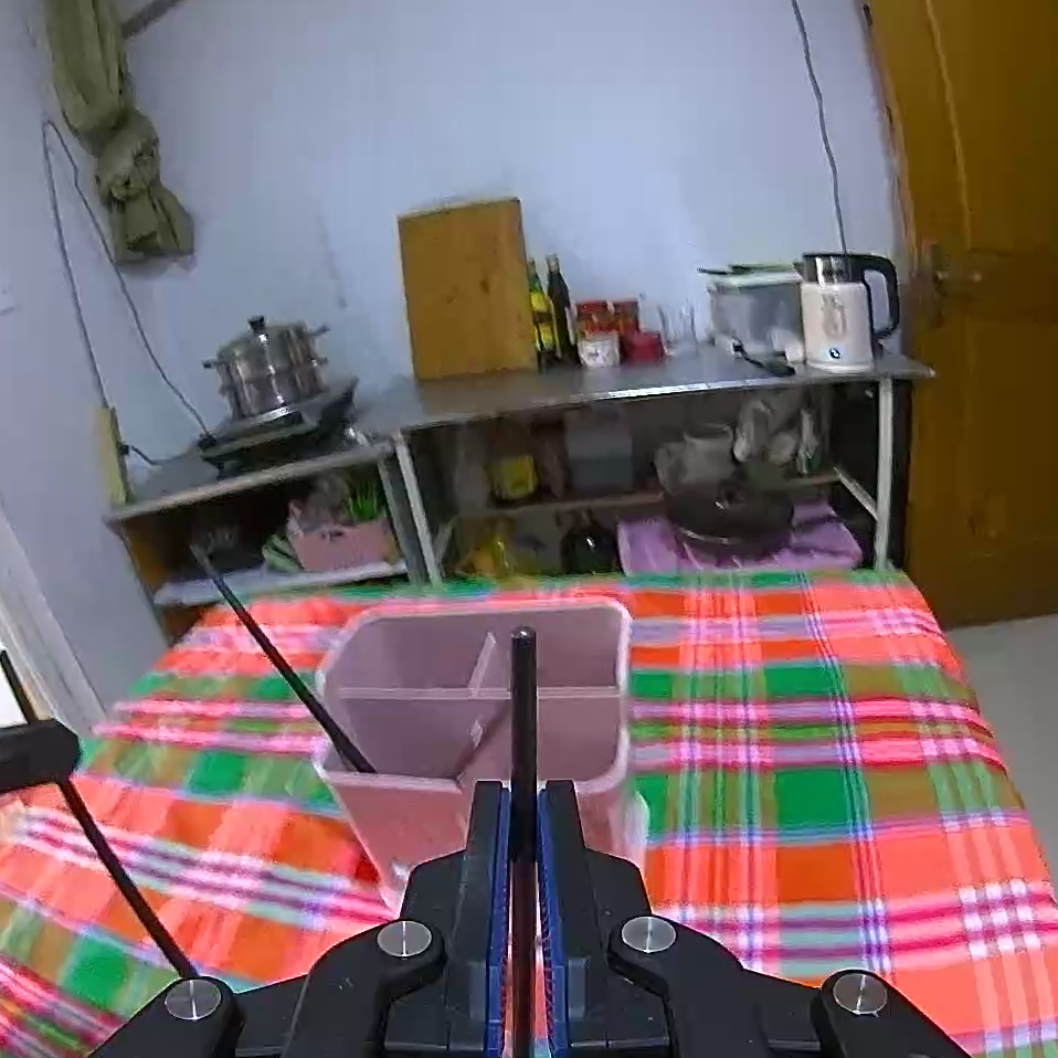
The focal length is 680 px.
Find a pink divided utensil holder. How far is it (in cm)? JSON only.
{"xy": [431, 740], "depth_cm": 34.1}
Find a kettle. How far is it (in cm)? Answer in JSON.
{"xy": [842, 331], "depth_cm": 111.9}
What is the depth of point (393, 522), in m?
1.413
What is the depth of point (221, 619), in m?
0.740
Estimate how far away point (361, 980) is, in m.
0.070
